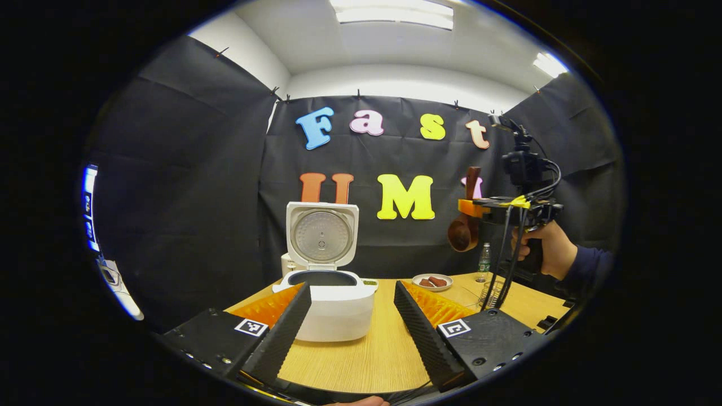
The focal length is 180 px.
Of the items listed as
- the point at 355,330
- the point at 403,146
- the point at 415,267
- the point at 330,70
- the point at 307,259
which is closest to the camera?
the point at 355,330

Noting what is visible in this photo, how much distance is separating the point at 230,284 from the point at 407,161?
131.3 cm

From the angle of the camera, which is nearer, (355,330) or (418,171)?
(355,330)

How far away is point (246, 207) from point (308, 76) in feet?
6.21

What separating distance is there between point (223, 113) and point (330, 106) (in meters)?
0.74

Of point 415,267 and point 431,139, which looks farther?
point 431,139

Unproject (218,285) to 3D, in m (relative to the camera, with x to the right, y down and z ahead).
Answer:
(-0.723, 0.459, 0.611)

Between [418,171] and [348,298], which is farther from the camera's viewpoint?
[418,171]

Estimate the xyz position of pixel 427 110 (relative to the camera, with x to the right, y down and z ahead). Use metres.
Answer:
(0.496, -0.795, 1.094)

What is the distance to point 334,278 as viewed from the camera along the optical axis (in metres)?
0.52

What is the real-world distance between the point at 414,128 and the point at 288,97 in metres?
0.99

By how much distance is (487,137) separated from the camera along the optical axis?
1.05 m

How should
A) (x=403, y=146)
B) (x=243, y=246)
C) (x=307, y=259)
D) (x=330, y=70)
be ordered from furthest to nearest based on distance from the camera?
(x=330, y=70), (x=403, y=146), (x=243, y=246), (x=307, y=259)

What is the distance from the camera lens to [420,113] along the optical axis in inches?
42.89

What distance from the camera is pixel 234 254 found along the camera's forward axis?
0.76m

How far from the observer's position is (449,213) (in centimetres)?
100.9

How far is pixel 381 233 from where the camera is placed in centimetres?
100.1

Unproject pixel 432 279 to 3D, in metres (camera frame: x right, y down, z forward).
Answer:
(0.350, 0.414, 0.764)

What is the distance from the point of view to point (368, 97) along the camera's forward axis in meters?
1.10

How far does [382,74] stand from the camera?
4.720ft

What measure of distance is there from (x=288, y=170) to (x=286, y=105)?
0.62m

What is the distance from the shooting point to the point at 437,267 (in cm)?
95.4

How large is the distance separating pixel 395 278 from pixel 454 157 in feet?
3.15
